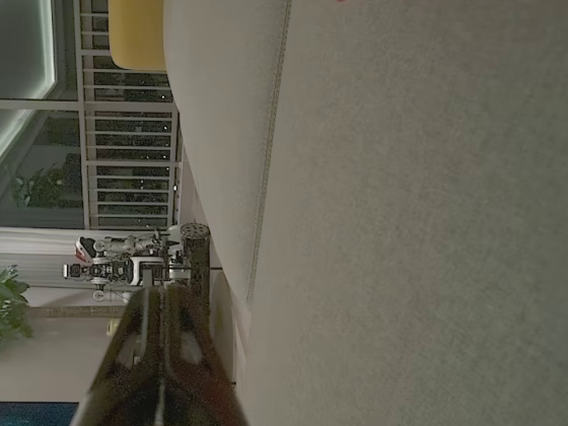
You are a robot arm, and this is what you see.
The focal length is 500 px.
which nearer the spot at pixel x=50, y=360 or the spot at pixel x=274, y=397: the spot at pixel x=274, y=397
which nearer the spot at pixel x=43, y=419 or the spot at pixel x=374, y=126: the spot at pixel x=374, y=126
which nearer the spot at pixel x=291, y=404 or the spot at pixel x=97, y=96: the spot at pixel x=291, y=404
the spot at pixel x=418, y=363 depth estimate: 9 in
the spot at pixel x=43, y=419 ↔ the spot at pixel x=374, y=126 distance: 130 in
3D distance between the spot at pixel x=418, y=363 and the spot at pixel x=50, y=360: 146 in
